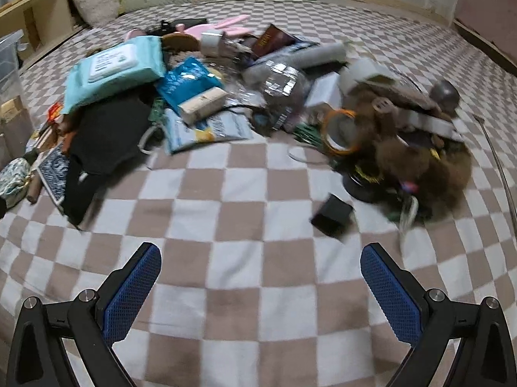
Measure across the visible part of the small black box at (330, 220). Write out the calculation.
True span ≈ 3.0 cm
Endpoints: (323, 233), (344, 201)
Apparent span = sqrt((344 - 323)^2 + (233 - 201)^2) = 38 px
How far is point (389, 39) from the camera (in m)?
0.533
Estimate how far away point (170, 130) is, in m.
0.242
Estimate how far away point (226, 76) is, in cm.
30.5
